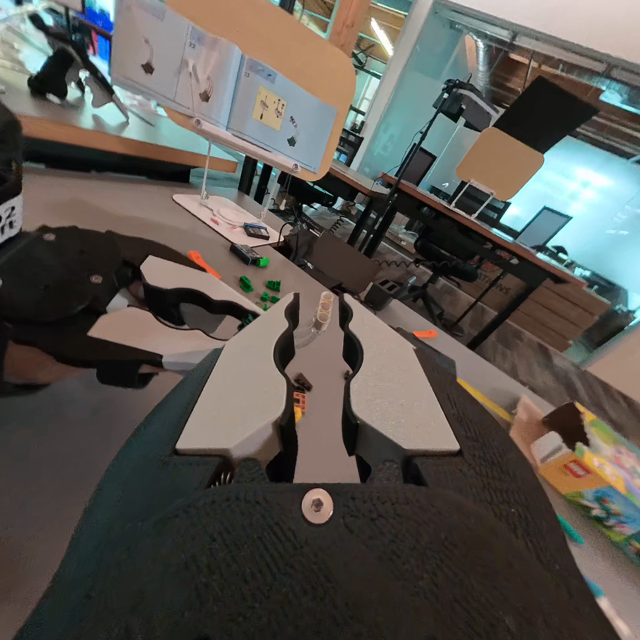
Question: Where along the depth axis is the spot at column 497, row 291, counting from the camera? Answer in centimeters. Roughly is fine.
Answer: 352

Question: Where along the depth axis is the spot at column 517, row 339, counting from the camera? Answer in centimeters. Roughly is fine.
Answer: 311

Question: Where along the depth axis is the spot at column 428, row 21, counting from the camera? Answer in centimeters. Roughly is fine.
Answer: 298

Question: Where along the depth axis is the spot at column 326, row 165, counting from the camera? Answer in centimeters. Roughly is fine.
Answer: 60

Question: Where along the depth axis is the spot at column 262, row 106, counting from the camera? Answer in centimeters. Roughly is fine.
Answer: 51

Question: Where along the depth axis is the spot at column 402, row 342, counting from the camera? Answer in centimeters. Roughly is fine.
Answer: 10

